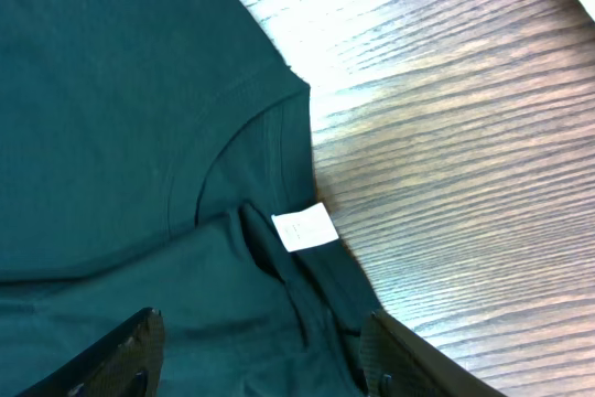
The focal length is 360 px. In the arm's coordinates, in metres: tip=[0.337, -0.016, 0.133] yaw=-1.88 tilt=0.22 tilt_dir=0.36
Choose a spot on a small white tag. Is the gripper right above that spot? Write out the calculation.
Small white tag: at (304, 227)
Where the gripper would land: (292, 196)
Error right in the image: about 0.010 m
Error up in the image: about -0.020 m
Image right, in the arm's axes = (cos(yaw), sin(yaw)) = (cos(-1.88), sin(-1.88)) = (-0.304, -0.953)
Image up, in the arm's axes = (-sin(yaw), cos(yaw)) = (0.953, -0.304)
Move = error right * image right + error up * image up = 0.010 * (-0.304, -0.953) + (-0.020) * (0.953, -0.304) = (-0.022, -0.003) m
New position = tip + move = (0.337, -0.016) + (-0.022, -0.003) = (0.315, -0.019) m
Distance to move = sqrt((-0.022)^2 + (-0.003)^2) = 0.022 m
Lined up (within 0.02 m)? 0.022 >= 0.02, so no
